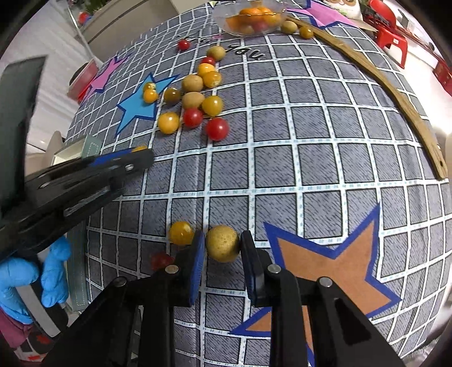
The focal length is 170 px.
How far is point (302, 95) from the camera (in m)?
0.145
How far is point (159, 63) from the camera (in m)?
0.240
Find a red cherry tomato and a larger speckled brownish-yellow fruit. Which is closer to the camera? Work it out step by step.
Red cherry tomato: at (217, 128), depth: about 14.7 cm
Larger speckled brownish-yellow fruit: at (222, 238), depth: about 11.2 cm
Depths: 11.2 < 14.7
Closer: larger speckled brownish-yellow fruit
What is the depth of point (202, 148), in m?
0.164
